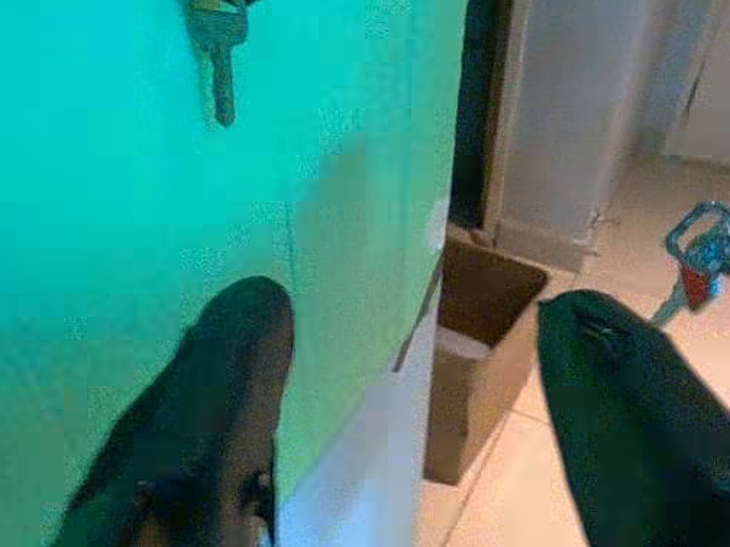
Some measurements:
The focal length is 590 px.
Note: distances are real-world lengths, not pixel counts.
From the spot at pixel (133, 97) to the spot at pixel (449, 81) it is 11 inches.
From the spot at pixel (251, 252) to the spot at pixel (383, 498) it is 15 inches.
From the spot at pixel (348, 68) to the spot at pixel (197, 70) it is 4 inches.
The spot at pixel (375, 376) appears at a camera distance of 17 inches.
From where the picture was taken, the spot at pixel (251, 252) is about 9 inches away.
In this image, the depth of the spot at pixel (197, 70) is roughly 7 inches.
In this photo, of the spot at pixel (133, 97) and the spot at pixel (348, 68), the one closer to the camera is the spot at pixel (133, 97).
